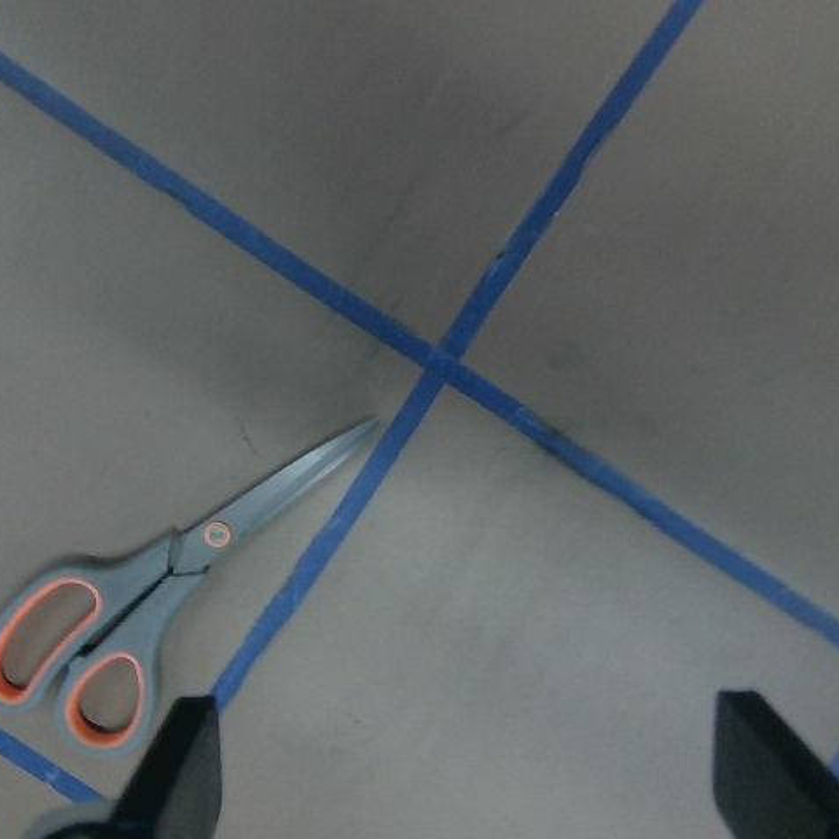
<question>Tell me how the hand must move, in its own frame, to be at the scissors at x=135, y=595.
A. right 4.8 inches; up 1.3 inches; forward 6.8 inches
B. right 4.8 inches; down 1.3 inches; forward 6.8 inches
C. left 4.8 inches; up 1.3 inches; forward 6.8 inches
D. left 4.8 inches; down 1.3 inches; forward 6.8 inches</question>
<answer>D</answer>
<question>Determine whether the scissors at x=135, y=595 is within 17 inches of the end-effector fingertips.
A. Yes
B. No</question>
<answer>A</answer>
